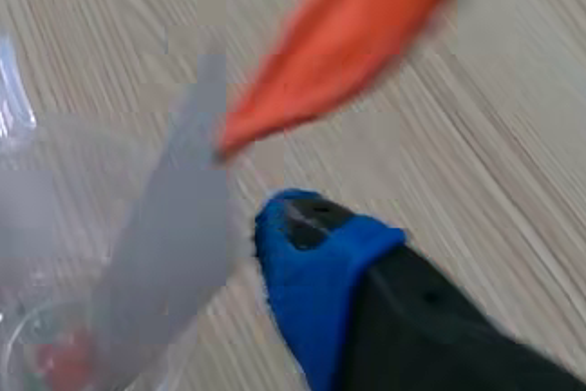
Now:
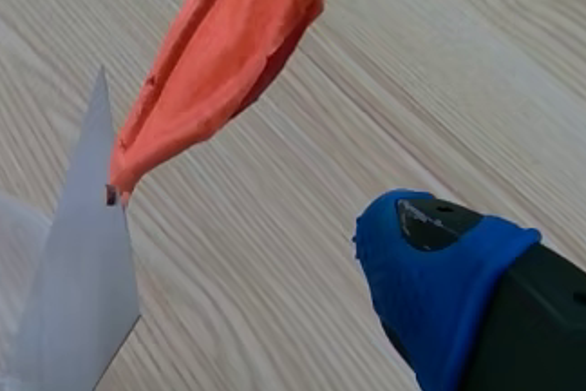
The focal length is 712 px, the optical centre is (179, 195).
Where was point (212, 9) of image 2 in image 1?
moved
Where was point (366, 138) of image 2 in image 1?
[441, 136]
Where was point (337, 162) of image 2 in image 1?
[410, 154]
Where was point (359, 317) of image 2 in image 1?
hidden
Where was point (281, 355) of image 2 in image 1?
hidden
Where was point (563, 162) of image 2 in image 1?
out of view
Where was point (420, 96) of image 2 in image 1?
[499, 106]
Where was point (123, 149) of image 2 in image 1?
moved
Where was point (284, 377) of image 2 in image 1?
hidden
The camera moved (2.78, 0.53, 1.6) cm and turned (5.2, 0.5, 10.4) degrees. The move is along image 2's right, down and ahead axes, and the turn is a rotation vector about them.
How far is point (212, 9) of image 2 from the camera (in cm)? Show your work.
In image 1: it moved, so can't triangulate
Depth ≈ 7.7 cm
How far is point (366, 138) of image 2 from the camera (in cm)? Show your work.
In image 1: (441, 136)
Lens distortion: small
Without the rotation = (441, 136) rotated by (-5.2, -0.5, -10.4) degrees = (423, 155)
Disparity in x = 423 - 366 = 57 px
Pixels from centre = 423 - 179 = 244 px
Depth = (focal length × move right - pixels from centre × move ahead) / disparity = (712 × 2.78 - 244 × 1.6) / 57 = (1979.36 - 390.4) / 57 = 1588.96 / 57 = 27.9 cm
